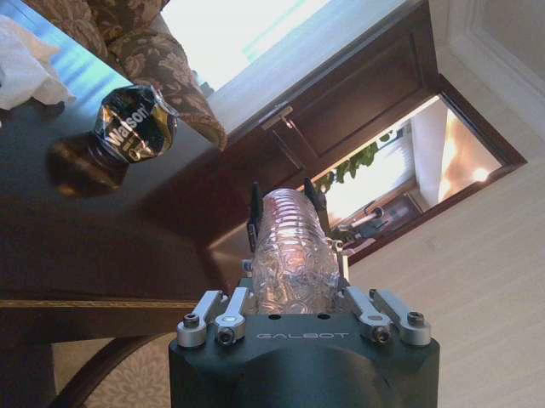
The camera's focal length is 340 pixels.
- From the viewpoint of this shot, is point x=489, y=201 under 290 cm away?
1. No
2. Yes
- 2. Yes
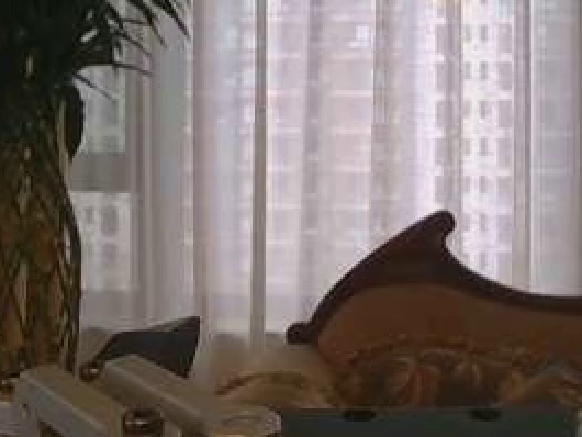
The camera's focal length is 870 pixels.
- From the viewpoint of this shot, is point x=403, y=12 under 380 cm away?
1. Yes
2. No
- 1. Yes
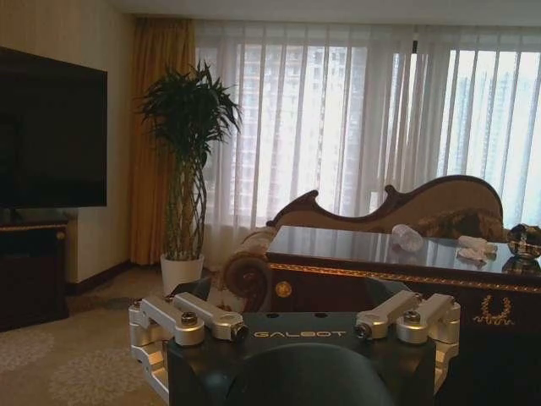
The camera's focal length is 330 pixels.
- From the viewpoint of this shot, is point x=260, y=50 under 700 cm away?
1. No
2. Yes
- 2. Yes
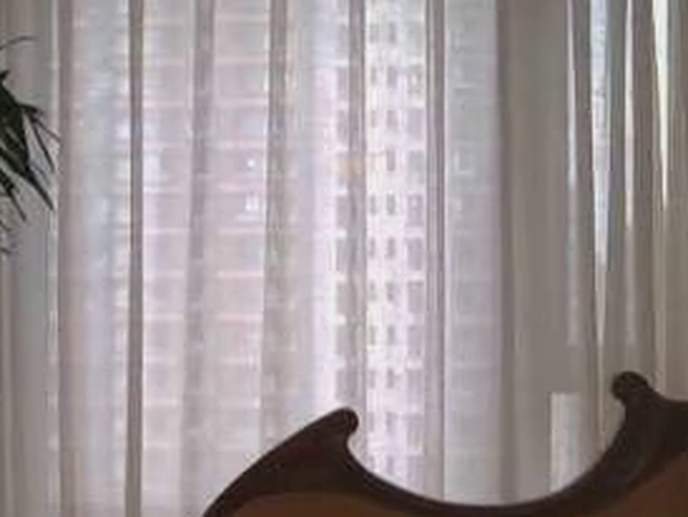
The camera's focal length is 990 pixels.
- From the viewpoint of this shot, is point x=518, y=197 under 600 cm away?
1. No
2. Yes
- 2. Yes
